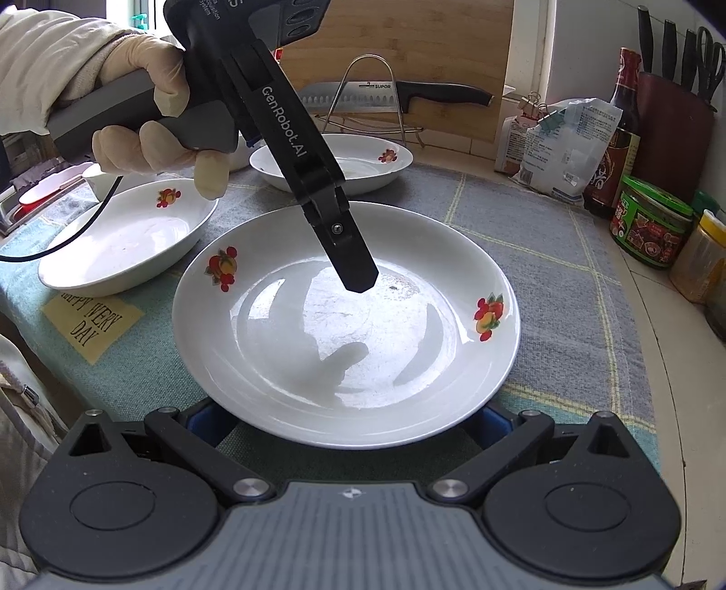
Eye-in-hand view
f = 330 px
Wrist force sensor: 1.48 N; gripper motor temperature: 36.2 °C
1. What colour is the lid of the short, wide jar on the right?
The lid is green.
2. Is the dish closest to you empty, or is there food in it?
It is empty.
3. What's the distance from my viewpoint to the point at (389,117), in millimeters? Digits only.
415
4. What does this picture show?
A view from a gripper on a cloth-covered counter shows a white dish with fruit designs between its jaws, a gloved hand holding another gripper over it, and more dishes, a knife and jars around.
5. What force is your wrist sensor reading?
1.48 N
